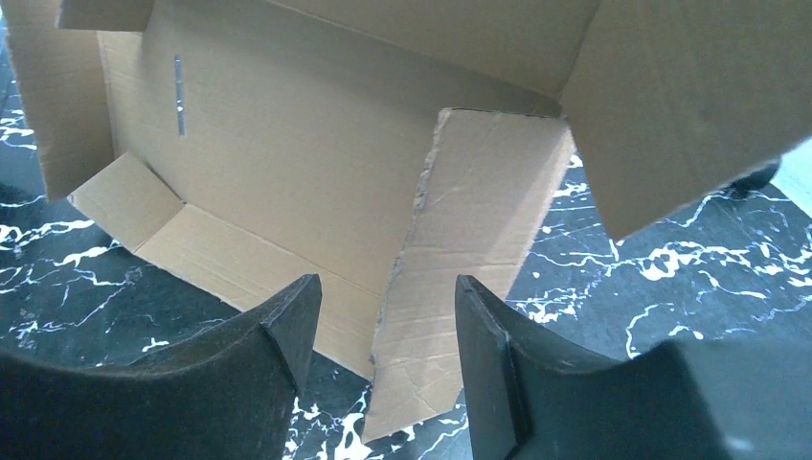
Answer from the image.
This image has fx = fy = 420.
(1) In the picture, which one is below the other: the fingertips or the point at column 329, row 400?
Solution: The point at column 329, row 400.
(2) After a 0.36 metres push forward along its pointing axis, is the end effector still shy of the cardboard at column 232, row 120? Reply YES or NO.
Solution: NO.
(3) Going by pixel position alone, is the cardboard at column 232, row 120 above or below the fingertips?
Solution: Above.
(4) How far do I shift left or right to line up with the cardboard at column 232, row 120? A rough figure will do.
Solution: 10 centimetres left.
